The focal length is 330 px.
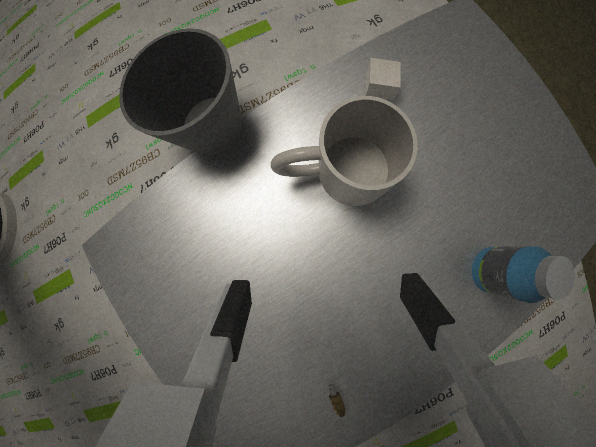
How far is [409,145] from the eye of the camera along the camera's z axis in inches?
8.26

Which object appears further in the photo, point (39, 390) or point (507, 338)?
point (39, 390)

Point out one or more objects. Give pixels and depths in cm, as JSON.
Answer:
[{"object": "plug", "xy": [336, 401], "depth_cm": 26.3}, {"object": "cup", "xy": [183, 92], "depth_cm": 27.0}, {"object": "block", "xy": [383, 78], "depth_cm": 26.3}, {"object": "bottle", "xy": [523, 273], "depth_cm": 19.4}, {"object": "mug", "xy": [356, 151], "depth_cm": 28.3}]

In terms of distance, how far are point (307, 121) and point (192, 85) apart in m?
0.112

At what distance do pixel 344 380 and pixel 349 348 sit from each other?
0.032 m

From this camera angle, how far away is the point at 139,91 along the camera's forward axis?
0.221m

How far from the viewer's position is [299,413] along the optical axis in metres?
0.274

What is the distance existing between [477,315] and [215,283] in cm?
24.9

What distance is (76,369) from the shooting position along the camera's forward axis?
0.289 m

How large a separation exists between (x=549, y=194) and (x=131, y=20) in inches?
20.71

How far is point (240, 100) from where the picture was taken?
29.8 centimetres

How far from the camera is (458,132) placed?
0.283 metres

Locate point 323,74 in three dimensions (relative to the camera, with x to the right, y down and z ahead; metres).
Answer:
(0.025, -0.145, 0.294)

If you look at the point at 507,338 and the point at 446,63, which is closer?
the point at 507,338

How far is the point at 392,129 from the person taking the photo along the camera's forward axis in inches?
9.06

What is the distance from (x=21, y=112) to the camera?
1.042 ft

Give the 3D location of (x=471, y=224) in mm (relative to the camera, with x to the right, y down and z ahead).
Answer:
(163, 1, 277)
